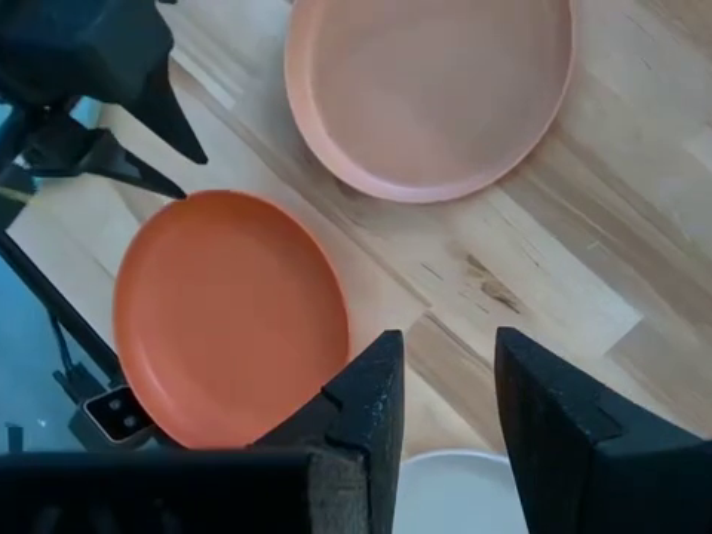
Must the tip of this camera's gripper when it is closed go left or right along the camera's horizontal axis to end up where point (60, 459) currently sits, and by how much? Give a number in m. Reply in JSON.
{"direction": "left", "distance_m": 0.043}

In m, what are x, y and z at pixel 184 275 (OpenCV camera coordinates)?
(-0.131, 0.006, 0.386)

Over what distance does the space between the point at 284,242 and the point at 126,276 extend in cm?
12.8

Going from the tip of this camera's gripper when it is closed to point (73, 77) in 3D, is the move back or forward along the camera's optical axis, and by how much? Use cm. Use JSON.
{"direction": "forward", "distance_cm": 10.8}

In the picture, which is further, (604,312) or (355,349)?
(355,349)

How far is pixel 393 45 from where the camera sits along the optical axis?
32.2 centimetres

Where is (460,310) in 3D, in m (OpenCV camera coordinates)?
(0.072, 0.030, 0.323)

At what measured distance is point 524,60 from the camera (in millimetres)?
293

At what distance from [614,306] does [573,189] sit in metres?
0.078

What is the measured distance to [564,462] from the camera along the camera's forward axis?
0.219 ft

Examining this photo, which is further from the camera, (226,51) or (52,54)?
(226,51)

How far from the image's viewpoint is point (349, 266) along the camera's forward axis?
34.9cm

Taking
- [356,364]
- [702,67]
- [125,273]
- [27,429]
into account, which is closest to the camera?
[356,364]

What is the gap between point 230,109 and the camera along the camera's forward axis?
0.372 m

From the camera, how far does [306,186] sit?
1.166 feet

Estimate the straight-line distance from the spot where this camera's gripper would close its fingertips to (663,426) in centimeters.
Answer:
5.2

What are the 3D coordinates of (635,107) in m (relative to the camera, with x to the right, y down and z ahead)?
(0.168, -0.096, 0.273)

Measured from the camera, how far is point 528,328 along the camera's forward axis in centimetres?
30.8

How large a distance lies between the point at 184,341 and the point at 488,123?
0.282 meters

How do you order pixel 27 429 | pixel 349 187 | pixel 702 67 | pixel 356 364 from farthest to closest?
pixel 27 429 → pixel 349 187 → pixel 702 67 → pixel 356 364

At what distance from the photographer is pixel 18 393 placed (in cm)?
177.0

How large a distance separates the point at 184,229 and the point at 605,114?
0.302m

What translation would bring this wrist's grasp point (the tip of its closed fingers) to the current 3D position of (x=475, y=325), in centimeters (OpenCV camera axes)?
(6.0, 2.1, 21.3)

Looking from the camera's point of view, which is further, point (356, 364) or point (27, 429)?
point (27, 429)

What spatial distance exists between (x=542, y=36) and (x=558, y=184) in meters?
0.093

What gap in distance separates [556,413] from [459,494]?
0.305 metres

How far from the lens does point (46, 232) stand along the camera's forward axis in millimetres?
450
